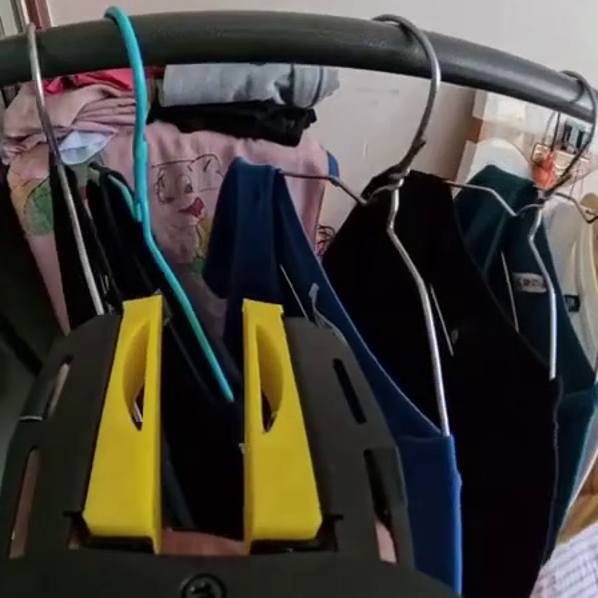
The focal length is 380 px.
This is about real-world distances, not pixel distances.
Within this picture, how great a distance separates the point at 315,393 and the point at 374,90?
908mm

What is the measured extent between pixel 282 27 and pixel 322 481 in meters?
0.136

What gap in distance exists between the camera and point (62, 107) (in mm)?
426

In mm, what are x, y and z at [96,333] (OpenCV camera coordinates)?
(-54, 9, 90)

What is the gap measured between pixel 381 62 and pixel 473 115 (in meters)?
0.925

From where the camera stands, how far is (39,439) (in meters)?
0.062

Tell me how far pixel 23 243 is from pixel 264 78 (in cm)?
58.5

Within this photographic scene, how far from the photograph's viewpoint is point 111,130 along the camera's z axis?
1.552 ft

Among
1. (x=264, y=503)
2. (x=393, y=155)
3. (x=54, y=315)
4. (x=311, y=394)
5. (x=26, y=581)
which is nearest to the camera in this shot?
(x=26, y=581)

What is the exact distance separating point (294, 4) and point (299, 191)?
419 mm

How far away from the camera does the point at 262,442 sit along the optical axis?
0.075 meters

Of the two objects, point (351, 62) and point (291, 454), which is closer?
point (291, 454)

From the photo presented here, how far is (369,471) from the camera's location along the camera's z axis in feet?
0.251

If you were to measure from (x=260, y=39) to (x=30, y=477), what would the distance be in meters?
0.145

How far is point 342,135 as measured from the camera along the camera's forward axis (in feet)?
2.961

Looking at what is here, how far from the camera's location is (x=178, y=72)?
456 millimetres

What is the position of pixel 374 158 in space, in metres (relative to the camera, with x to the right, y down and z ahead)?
(0.213, -0.366, 0.971)

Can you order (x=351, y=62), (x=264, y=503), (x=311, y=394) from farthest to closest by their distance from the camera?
(x=351, y=62)
(x=311, y=394)
(x=264, y=503)

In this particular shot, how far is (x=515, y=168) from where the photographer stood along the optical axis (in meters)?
0.910

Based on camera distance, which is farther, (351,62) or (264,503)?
(351,62)

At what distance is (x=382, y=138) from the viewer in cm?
92.9

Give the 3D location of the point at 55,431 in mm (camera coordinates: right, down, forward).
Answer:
(-50, 29, 64)

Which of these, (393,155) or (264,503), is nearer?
(264,503)
